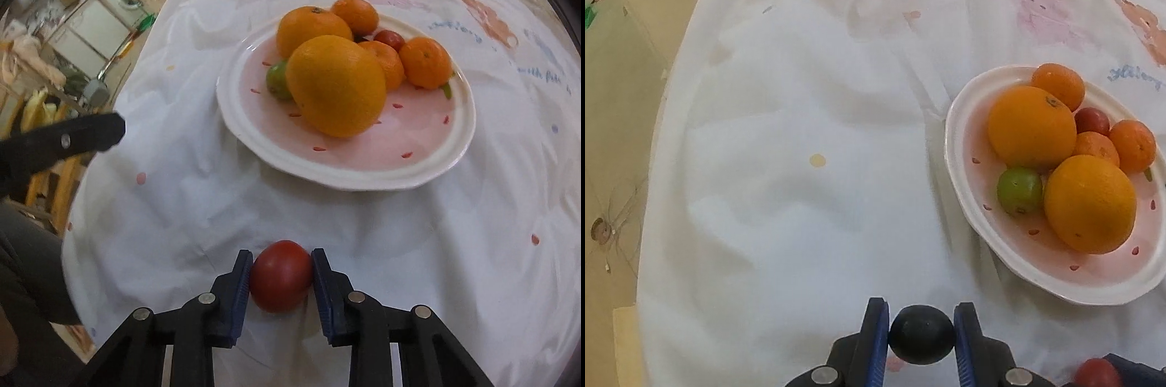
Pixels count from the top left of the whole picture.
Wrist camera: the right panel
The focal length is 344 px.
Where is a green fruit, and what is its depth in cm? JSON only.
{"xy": [1020, 190], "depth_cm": 20.9}
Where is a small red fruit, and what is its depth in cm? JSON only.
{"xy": [1093, 121], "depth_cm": 23.7}
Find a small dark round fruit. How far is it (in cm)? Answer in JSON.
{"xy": [920, 334], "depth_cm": 11.1}
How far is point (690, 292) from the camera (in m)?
0.178
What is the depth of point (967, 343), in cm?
9.4
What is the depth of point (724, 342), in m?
0.155
